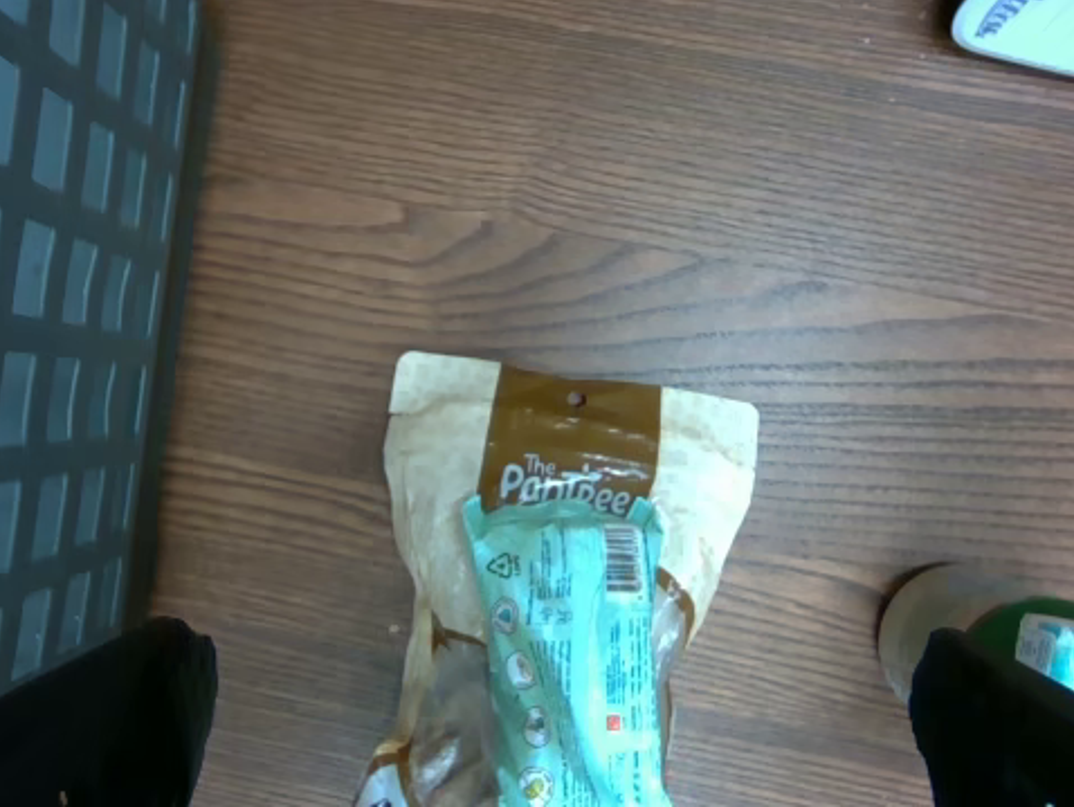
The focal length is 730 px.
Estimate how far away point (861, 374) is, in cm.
31.3
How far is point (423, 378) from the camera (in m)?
0.30
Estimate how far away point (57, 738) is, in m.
0.07
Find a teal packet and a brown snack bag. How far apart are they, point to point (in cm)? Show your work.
Teal packet: pixel (565, 558), depth ≈ 26.5 cm
Brown snack bag: pixel (511, 434), depth ≈ 29.2 cm
Gap in the image plane ≈ 4.9 cm
Depth gap = 29.2 - 26.5 = 2.7 cm
Straight-line distance = √(gap in the image plane² + depth gap²) = √(4.9² + 2.7²) = 5.6 cm
